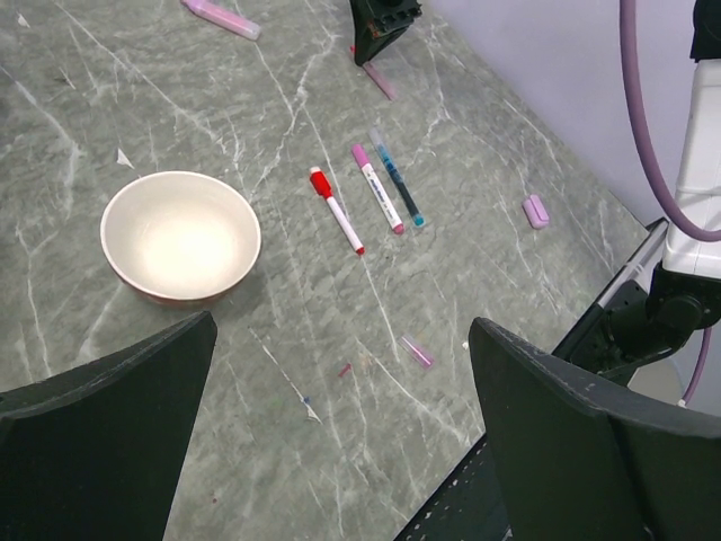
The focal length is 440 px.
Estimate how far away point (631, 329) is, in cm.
49.6
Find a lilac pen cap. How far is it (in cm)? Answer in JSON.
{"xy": [534, 209], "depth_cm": 58.3}
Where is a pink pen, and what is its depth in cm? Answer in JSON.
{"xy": [227, 19], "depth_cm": 54.5}
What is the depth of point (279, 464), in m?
0.345
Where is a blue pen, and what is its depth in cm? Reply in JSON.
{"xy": [381, 149], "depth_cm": 54.6}
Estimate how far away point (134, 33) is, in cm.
49.6
